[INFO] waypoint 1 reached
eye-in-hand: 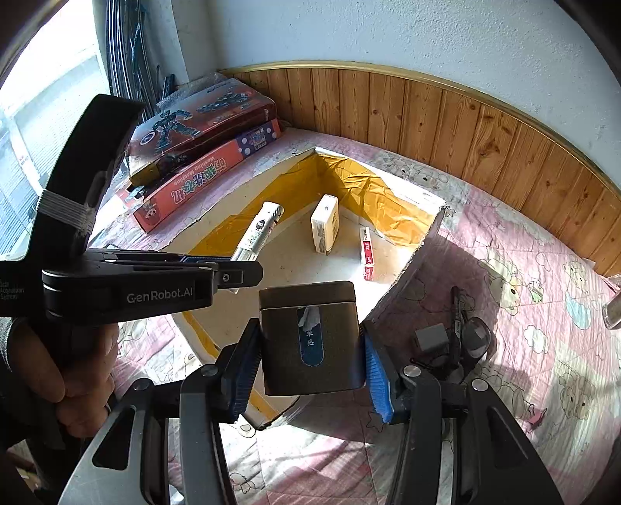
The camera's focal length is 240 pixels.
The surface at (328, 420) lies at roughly two hundred twenty-seven millimetres from the camera.
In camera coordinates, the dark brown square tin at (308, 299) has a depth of one hundred eight millimetres.
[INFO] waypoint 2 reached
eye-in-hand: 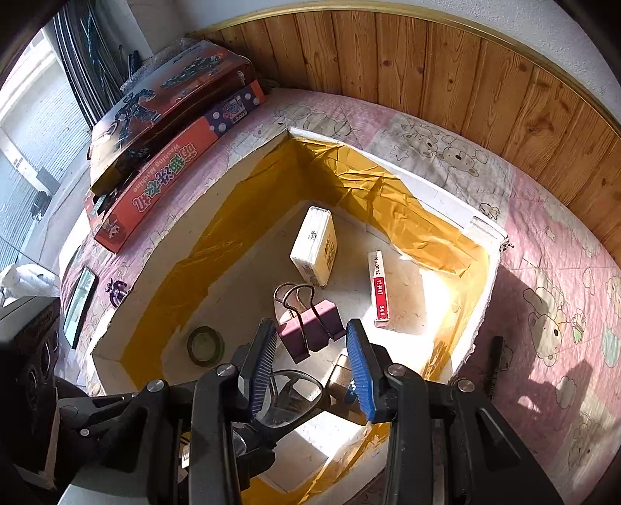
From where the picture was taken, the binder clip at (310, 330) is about one hundred seventeen millimetres away.
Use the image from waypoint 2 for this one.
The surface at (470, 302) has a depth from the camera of one hundred fifty-three millimetres.
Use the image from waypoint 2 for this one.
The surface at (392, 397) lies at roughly sixty-eight millimetres from the camera.
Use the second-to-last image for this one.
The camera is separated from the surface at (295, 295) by one hundred nine millimetres.
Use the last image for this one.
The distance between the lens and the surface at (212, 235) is two hundred twenty millimetres.
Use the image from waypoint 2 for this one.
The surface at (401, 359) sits two hundred fifteen millimetres from the camera.
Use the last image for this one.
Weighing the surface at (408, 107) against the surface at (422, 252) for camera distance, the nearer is the surface at (422, 252).
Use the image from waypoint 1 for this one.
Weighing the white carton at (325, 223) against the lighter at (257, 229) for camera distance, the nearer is the lighter.
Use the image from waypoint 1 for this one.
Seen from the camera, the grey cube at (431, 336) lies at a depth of two hundred fifty-eight millimetres.
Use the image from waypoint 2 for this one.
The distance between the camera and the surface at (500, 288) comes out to two hundred twenty-one millimetres.
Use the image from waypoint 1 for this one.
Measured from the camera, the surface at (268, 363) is one hundred one millimetres away.
